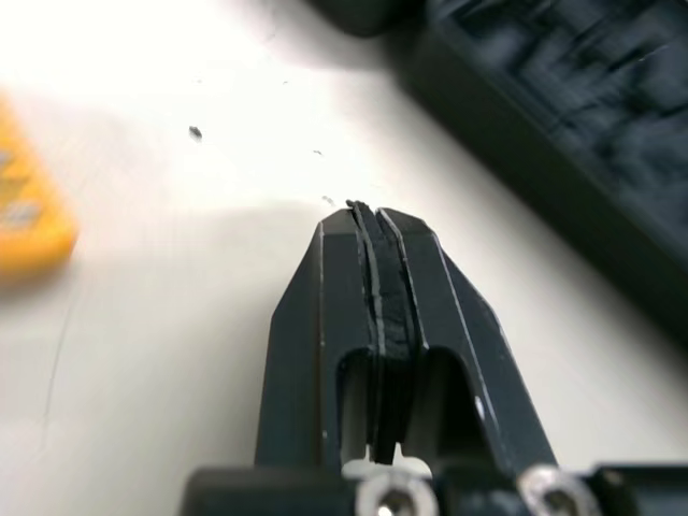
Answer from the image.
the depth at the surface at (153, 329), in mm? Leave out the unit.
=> 100
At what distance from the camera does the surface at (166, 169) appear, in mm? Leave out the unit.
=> 123
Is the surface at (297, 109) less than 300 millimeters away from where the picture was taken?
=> Yes
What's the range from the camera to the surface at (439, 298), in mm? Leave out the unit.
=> 62
